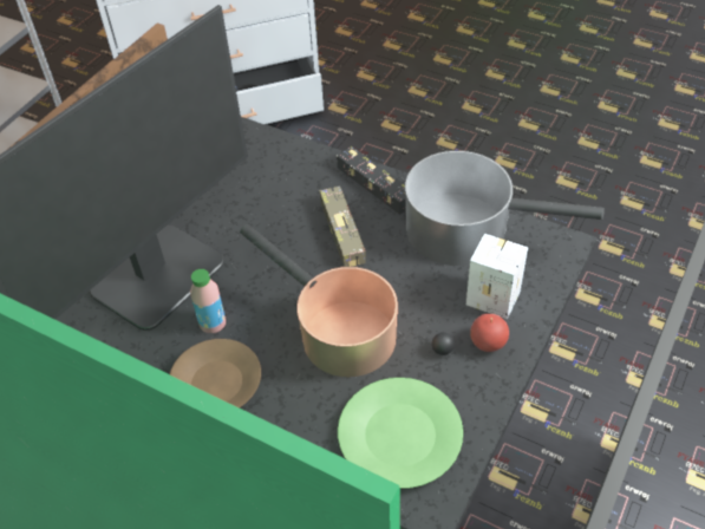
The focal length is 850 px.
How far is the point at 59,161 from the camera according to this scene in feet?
4.25

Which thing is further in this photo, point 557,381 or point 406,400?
point 557,381

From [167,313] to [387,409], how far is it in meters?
0.45

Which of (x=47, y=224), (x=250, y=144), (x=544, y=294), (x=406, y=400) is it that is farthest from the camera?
(x=250, y=144)

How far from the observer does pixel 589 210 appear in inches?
59.48

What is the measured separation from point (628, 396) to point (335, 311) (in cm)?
103.1

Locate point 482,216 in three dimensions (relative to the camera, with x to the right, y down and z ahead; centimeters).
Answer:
(25.9, -9.5, 169.9)

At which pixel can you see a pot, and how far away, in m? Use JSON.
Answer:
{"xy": [340, 314], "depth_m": 1.552}

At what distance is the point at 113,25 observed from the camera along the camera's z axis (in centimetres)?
264.0

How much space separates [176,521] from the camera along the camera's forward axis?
114.2 centimetres

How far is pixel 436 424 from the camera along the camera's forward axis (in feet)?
4.57

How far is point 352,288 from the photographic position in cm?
154.3

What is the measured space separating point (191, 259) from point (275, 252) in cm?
21.8

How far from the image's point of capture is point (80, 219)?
1386 millimetres

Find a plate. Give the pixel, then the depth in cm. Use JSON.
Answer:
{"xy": [220, 370], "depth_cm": 148.2}

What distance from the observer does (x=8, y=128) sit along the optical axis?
2.44 metres

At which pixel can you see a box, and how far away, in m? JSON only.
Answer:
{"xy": [373, 178], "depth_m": 1.735}

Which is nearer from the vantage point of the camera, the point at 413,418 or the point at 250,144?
the point at 413,418

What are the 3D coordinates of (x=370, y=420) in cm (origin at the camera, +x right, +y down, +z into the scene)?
(2.9, 25.7, 140.5)

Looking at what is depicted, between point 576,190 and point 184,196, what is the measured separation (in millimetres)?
1535
